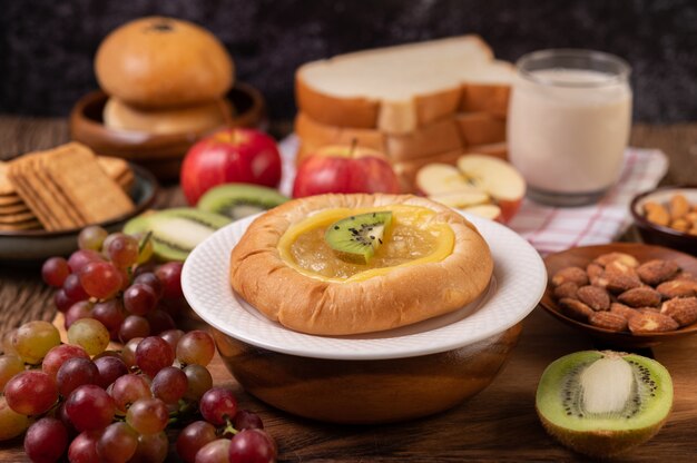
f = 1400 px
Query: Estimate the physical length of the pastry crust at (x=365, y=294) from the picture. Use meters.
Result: Estimated 0.112 m.
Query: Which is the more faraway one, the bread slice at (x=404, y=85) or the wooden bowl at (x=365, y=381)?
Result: The bread slice is further away.
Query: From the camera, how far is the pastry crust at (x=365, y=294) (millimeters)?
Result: I'd estimate 598 mm.
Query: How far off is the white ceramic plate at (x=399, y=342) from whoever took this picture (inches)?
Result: I'd estimate 23.2 in.
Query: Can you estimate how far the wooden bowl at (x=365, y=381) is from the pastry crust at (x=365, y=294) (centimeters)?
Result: Approximately 3.7 cm.
